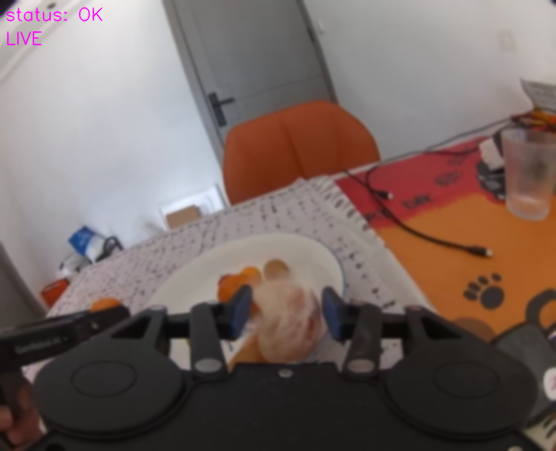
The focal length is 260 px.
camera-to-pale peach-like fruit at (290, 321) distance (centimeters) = 12.0
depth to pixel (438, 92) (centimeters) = 65.8
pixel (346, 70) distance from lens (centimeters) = 123.8
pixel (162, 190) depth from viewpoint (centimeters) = 166.5
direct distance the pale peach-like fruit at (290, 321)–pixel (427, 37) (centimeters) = 90.1
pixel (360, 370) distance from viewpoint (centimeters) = 5.5
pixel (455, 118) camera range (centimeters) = 64.3
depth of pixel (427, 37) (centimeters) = 55.5
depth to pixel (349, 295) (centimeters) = 22.5
